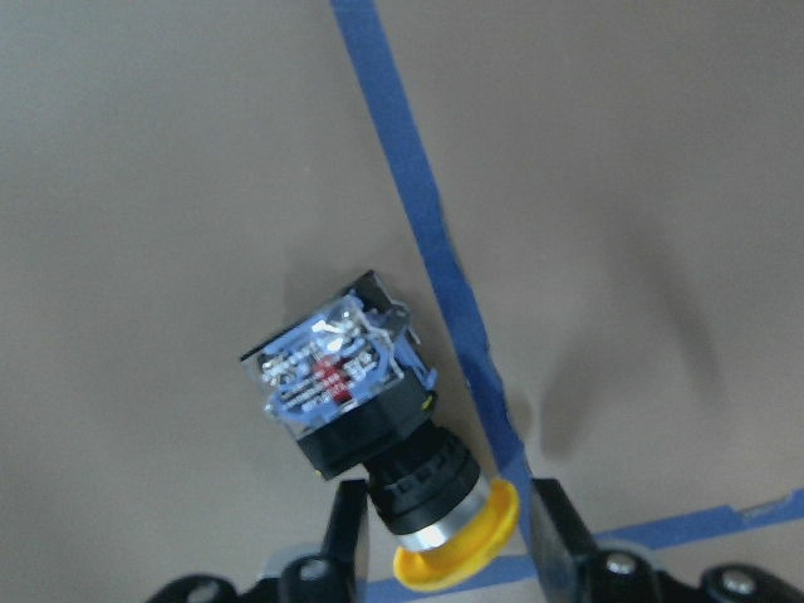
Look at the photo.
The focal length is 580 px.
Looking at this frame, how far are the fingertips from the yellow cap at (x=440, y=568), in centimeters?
2.0

